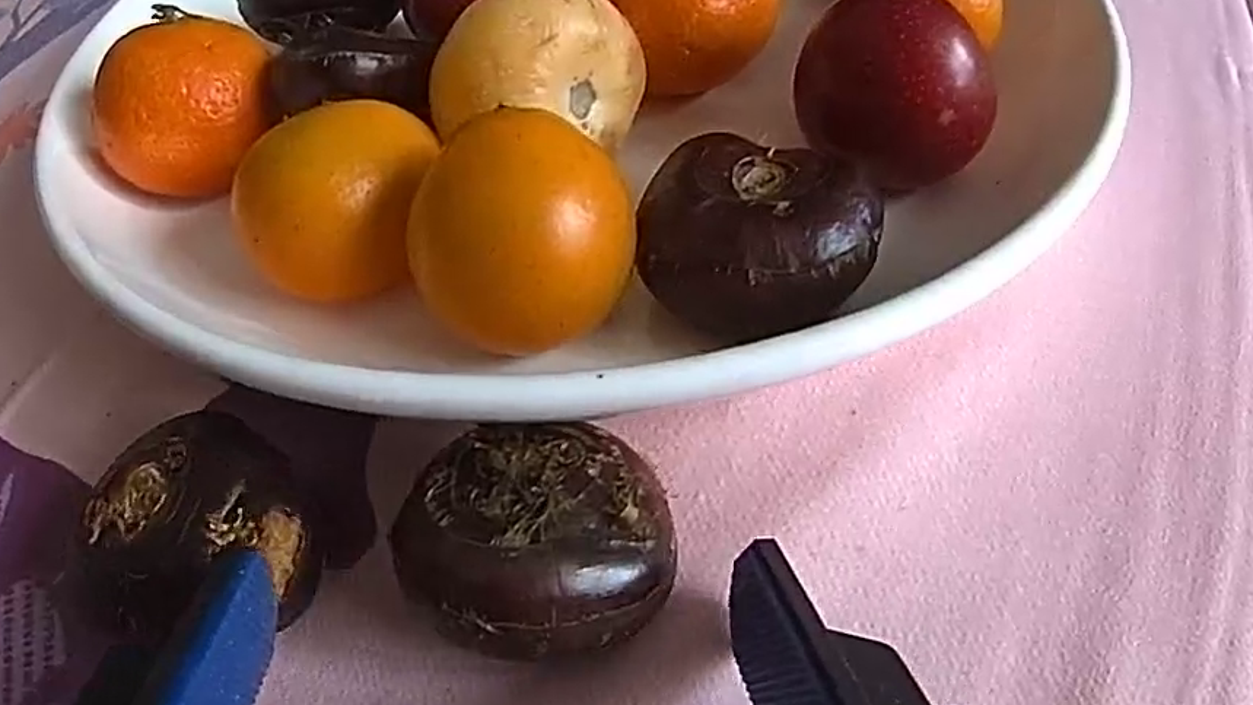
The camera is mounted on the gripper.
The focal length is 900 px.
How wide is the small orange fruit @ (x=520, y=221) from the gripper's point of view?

3.5 cm

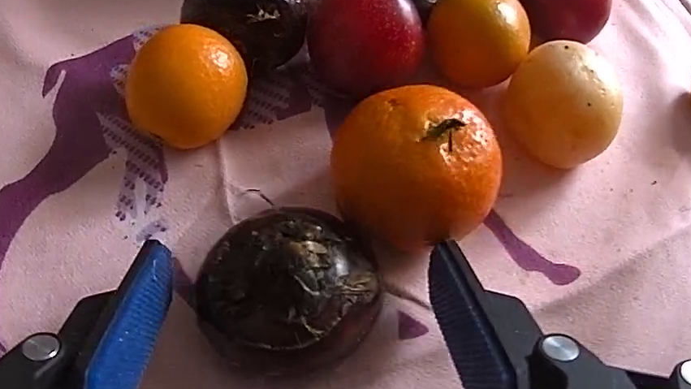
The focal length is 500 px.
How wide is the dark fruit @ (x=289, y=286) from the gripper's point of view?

4.3 cm

